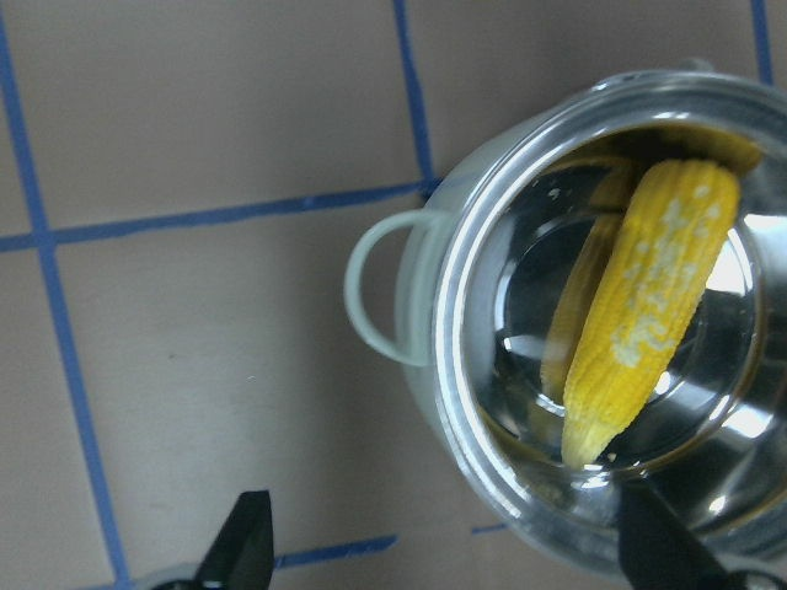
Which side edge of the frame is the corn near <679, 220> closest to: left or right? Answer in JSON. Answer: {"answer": "right"}
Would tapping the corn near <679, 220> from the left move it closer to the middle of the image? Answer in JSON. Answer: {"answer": "no"}
